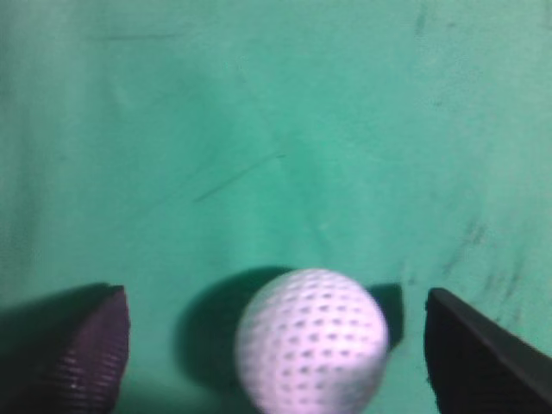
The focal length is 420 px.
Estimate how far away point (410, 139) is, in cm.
12.8
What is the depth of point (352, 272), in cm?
13.5
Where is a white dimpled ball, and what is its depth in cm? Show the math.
Position in the image: (313, 336)
Edges: (236, 341), (387, 341)
Span in pixels = 387 - 236 = 151 px
Actual span ≈ 3.8 cm
Depth = focal length · actual span / span in pixels = 420 · 3.8 / 151 = 10.6 cm
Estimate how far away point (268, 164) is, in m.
0.128
